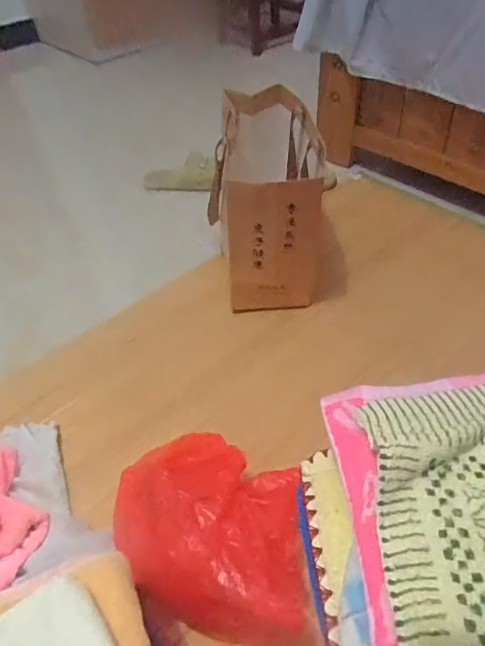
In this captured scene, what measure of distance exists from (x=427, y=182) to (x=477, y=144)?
8.63 inches

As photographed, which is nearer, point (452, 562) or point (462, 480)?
point (452, 562)

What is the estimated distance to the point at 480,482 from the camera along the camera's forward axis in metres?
0.299

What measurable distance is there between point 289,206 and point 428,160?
1.644ft

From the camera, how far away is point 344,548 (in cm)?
32.8

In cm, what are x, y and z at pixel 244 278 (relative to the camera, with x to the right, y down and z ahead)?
(0.5, -7.8, 79.5)

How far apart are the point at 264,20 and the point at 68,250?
121.2 cm

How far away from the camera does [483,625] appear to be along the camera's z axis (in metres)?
0.235

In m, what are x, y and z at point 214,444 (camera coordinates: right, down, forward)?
(-0.036, 0.155, 0.589)

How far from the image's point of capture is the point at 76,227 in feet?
3.945

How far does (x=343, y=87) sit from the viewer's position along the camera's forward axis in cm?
110.8

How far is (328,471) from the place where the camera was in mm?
380

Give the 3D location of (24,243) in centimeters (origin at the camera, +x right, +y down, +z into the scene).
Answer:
(-54.2, -19.7, 116.5)

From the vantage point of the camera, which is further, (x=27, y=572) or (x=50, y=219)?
(x=50, y=219)

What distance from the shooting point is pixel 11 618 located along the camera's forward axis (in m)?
0.378

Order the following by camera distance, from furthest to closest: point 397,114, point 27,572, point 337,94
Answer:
point 337,94, point 397,114, point 27,572

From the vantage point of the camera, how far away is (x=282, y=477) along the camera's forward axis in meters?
0.564

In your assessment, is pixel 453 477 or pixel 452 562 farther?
pixel 453 477

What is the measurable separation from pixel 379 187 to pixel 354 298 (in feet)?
1.325

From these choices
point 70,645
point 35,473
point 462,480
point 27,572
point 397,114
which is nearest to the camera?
point 462,480

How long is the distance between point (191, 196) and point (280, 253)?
471 millimetres

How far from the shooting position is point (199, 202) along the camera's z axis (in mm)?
1146

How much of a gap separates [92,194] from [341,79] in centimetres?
80.2
